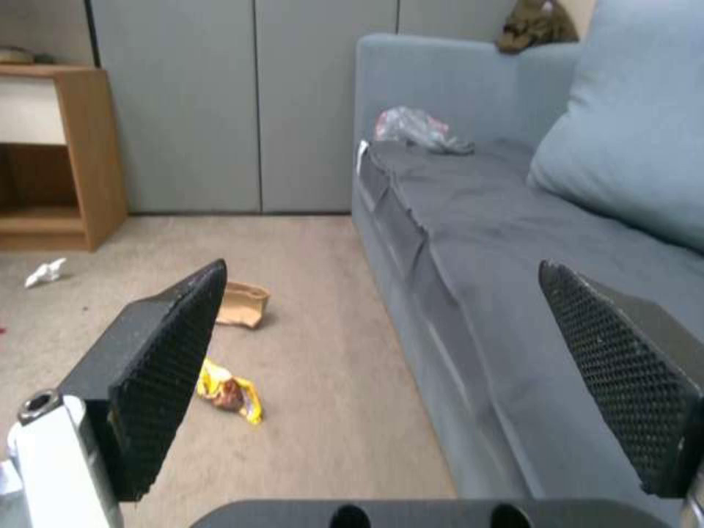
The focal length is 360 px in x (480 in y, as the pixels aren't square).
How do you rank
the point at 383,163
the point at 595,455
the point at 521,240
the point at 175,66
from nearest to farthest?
1. the point at 595,455
2. the point at 521,240
3. the point at 383,163
4. the point at 175,66

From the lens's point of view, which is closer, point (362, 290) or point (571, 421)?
point (571, 421)

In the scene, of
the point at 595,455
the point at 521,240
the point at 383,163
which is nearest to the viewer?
the point at 595,455

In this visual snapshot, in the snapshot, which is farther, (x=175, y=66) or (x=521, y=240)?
(x=175, y=66)

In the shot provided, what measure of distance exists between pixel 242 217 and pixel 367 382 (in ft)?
3.262

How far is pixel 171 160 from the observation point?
1.499 metres

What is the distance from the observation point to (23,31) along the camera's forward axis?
1.275m

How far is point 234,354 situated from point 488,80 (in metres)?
1.232

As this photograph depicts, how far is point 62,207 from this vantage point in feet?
4.438

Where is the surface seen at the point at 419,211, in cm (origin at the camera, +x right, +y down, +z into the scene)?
(13.0, -7.6, 69.1)

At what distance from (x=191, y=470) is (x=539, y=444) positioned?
55.4cm

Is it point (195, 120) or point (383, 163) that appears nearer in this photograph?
point (383, 163)

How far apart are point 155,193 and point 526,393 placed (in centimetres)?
158.9

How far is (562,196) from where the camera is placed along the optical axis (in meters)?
0.863

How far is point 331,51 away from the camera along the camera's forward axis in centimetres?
146.2

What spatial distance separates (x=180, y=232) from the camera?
1418mm

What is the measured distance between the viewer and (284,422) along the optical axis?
0.718m

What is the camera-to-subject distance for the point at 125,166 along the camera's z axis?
146.1 cm

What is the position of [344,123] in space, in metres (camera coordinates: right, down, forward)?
(-0.036, -0.462, 1.565)

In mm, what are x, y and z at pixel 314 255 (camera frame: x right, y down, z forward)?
(-142, -23, 1320)

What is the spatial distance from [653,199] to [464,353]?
51.7 centimetres

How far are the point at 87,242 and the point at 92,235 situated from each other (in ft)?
0.076

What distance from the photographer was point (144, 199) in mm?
1532
